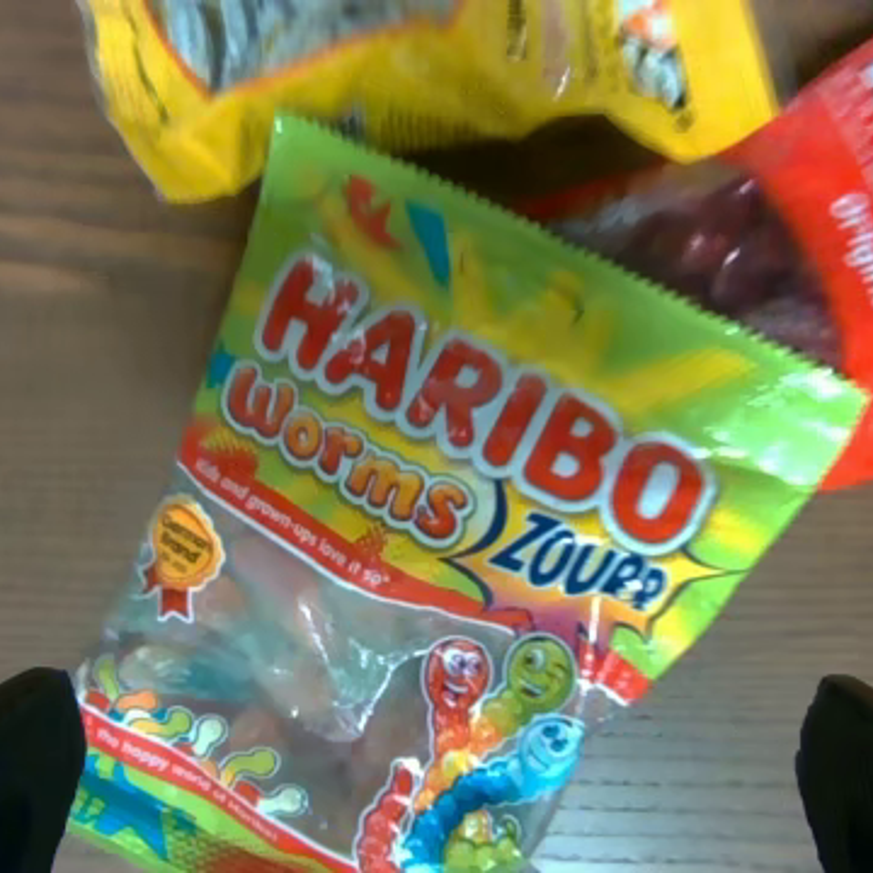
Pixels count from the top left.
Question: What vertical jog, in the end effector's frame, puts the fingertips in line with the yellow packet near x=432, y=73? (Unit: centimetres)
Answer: 6.8 cm up

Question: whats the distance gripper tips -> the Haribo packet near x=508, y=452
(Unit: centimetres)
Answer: About 8.4 cm

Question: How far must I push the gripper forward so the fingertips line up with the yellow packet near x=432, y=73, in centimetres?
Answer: About 12.3 cm

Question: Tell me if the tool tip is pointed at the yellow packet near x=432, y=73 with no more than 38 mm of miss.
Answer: Nope

